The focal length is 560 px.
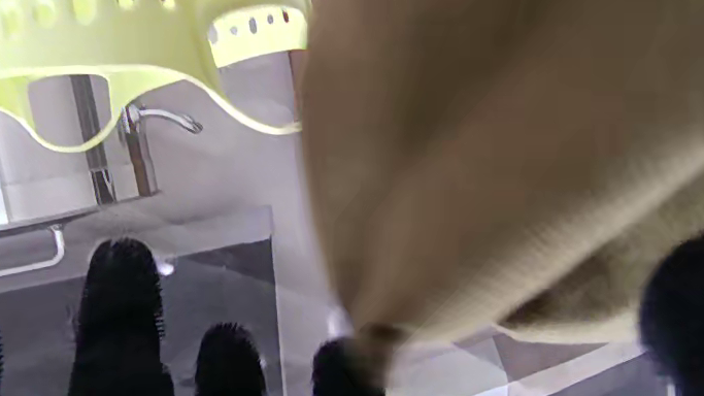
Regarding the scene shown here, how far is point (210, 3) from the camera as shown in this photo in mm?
248

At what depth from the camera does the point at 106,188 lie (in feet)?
1.600

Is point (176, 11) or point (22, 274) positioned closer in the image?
point (176, 11)

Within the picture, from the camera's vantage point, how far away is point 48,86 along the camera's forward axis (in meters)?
0.459

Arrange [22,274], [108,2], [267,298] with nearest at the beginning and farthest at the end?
[108,2], [22,274], [267,298]

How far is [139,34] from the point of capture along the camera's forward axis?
9.19 inches

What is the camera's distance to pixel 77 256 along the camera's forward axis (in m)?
0.476

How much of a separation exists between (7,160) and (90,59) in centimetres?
29.2

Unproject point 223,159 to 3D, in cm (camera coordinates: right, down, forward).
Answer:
(-12.6, -3.8, 53.9)

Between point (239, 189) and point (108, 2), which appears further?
point (239, 189)

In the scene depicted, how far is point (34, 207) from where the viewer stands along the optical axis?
18.12 inches

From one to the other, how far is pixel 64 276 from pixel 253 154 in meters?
0.214

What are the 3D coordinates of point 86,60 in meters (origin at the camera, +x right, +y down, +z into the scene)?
(-0.114, -0.060, 0.230)

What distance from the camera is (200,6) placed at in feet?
0.806

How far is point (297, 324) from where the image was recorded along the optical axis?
1.921 ft

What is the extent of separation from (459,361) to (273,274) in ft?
0.912

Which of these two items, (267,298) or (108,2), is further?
(267,298)

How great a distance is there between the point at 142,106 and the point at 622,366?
771 millimetres

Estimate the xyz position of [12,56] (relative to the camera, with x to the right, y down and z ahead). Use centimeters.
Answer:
(-15.1, -6.4, 23.3)

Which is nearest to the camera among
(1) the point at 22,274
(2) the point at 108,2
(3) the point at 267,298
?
(2) the point at 108,2

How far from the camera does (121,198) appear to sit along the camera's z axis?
19.43 inches

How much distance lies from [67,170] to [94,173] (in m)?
0.024

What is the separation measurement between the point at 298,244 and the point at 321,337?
105 millimetres
